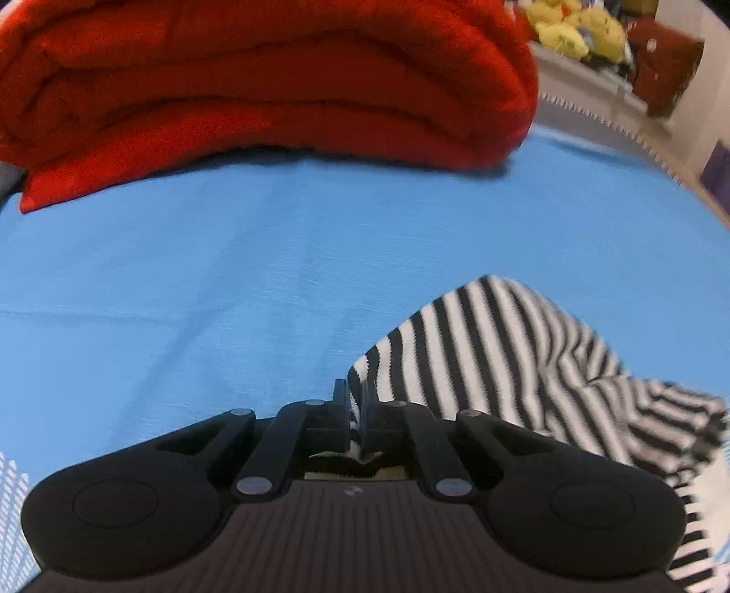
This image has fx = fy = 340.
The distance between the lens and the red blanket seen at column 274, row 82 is 202 millimeters.
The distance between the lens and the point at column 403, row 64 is 198 millimeters.
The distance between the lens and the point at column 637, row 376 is 195 millimeters.
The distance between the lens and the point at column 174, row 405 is 154 millimeters.
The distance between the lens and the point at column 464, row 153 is 282 millimeters.
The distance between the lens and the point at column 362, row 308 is 207 millimeters.
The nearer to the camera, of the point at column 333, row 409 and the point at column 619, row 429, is the point at column 333, row 409.
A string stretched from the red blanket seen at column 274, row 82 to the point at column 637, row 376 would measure 356 millimeters.
